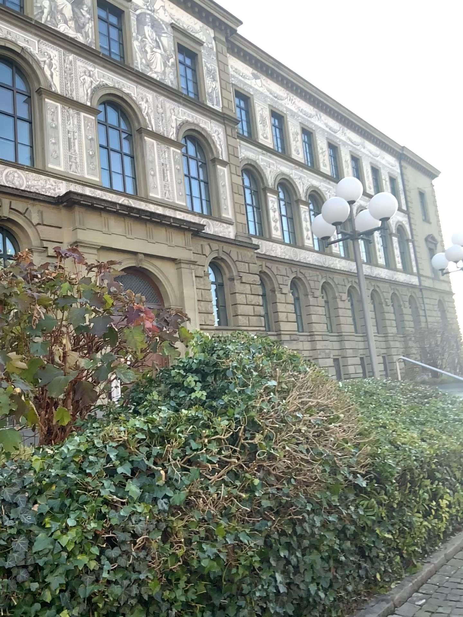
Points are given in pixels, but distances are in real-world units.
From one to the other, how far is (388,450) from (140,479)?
8.93ft

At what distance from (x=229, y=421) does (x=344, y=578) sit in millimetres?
1420

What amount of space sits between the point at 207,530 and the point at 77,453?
2.54ft

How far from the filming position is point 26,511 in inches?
85.2

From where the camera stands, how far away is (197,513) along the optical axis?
2.63 metres

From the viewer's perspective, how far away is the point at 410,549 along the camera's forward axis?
406 cm

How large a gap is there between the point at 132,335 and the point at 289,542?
1.64 metres

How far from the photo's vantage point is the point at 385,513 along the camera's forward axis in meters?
4.10

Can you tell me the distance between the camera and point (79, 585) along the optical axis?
6.84ft

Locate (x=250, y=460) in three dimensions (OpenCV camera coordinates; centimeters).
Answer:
(13, 99, 319)

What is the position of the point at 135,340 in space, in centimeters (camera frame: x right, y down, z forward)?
(-65, 26, 347)

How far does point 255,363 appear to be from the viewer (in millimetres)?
3770

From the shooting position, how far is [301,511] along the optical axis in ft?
10.7

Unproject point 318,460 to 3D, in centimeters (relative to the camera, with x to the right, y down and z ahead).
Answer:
(60, 108, 348)

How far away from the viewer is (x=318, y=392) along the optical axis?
4043mm

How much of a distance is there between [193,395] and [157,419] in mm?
393

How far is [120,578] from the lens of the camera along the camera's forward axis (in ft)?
7.10
